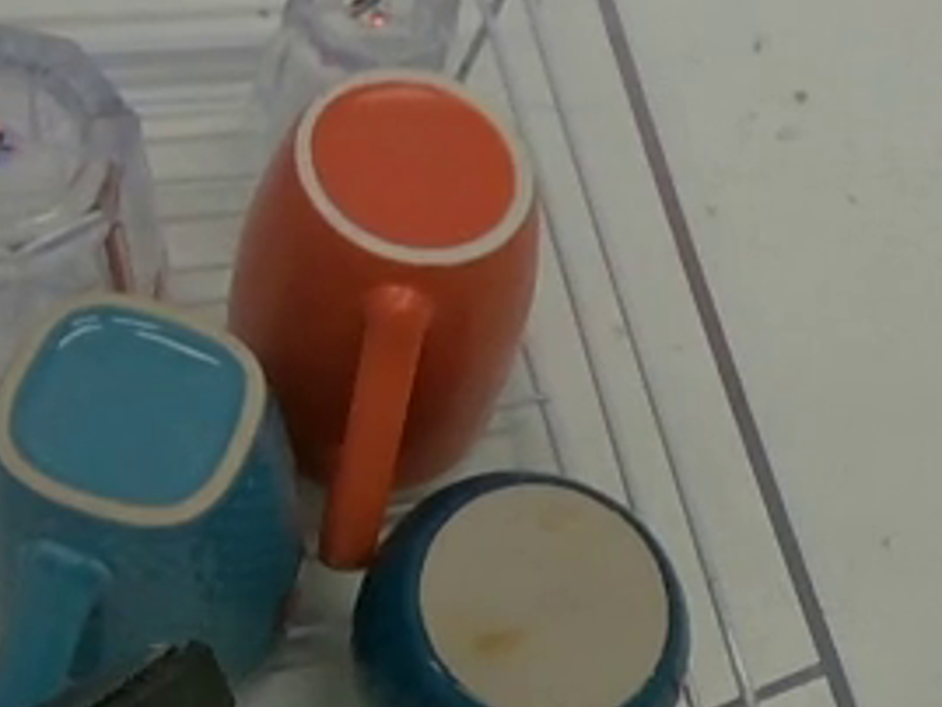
Going straight from the orange mug at (386, 260) to the light-blue mug at (131, 523) covers 3 inches.
Side to side, the width of the orange mug at (386, 260) is about 3 inches.
The longest measurement of the orange mug at (386, 260) is around 5 inches.
